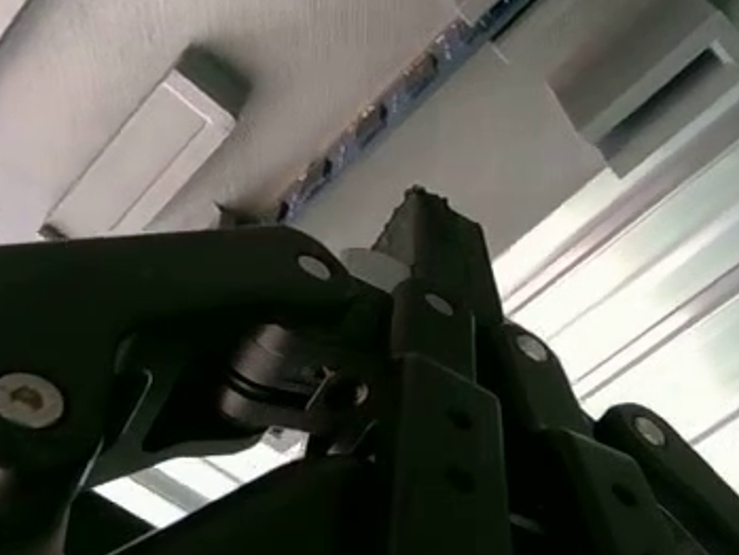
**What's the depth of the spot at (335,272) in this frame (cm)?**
11.9 cm

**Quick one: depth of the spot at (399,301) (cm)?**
12.0 cm

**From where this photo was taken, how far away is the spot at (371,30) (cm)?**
18.4 cm

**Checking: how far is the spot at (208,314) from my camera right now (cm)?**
10.3 cm

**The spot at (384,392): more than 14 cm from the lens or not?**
no

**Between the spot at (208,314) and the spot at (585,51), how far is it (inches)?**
4.7 in

